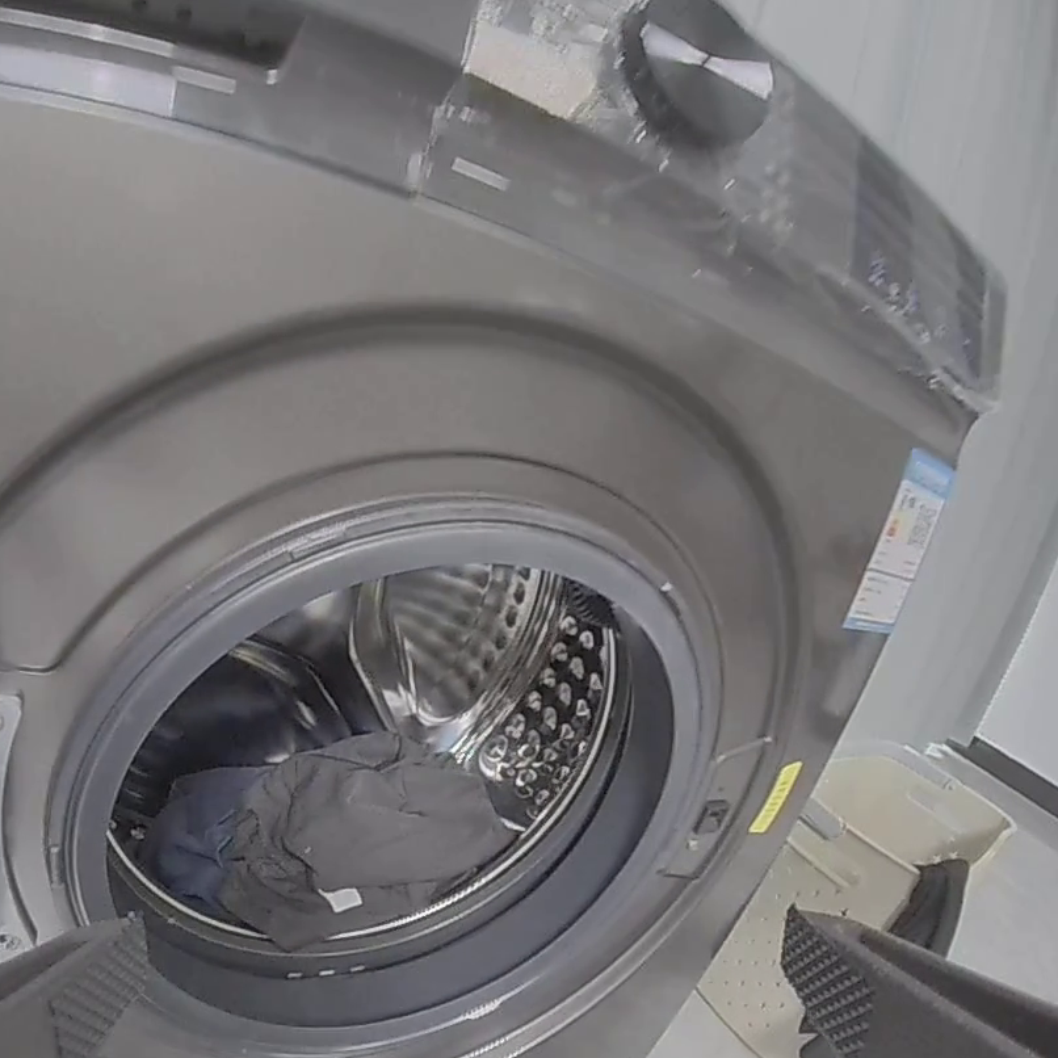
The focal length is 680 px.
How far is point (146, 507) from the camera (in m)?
0.202
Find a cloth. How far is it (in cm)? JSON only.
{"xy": [359, 832], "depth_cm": 41.7}
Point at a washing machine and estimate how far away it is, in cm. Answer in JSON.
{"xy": [253, 286], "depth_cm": 18.0}
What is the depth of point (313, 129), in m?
0.165
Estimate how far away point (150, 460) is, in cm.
19.7
